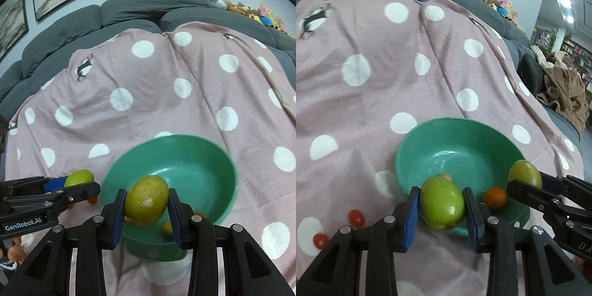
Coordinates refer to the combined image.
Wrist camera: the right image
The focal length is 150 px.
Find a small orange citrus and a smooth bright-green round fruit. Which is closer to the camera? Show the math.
Small orange citrus: pixel (494, 198), depth ≈ 22.1 cm
Smooth bright-green round fruit: pixel (442, 203), depth ≈ 9.4 cm
Compare the depths: 9.4 < 22.1
Closer to the camera: smooth bright-green round fruit
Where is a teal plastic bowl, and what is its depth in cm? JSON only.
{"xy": [418, 140], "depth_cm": 24.4}
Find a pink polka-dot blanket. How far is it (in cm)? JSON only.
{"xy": [345, 108], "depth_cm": 26.5}
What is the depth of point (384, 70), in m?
0.298
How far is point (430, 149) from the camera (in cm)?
27.9
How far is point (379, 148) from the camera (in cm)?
29.4
